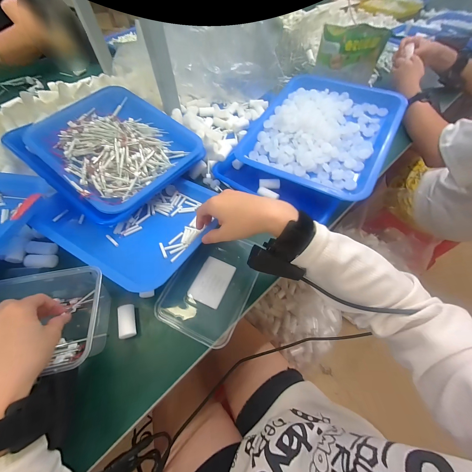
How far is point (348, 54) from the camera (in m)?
0.489
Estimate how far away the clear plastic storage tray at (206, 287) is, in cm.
32.1
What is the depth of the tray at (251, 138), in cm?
44.6
